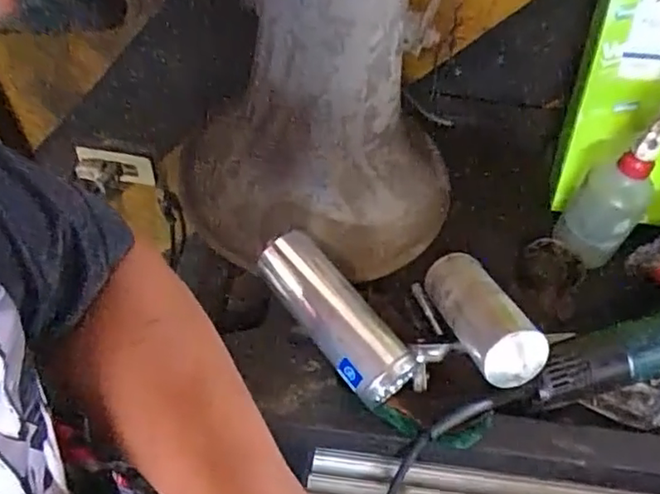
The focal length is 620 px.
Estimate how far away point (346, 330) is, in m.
0.54
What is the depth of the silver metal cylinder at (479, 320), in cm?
56.9
